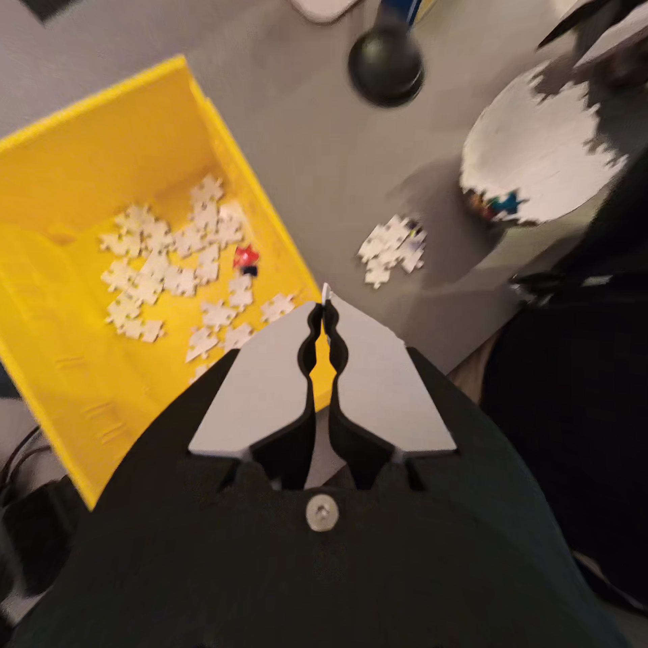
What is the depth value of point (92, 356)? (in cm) 25.2 cm
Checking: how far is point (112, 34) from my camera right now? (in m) 0.296 m
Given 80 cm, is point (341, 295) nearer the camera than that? Yes
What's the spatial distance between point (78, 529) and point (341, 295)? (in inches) 13.5 in
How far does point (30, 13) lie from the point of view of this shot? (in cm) 29.0 cm
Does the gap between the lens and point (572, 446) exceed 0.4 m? No
